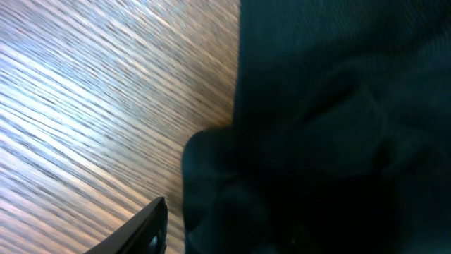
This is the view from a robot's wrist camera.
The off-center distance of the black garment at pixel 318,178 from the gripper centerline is 4.0 cm right.
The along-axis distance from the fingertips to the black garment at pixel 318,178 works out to 0.6 cm.
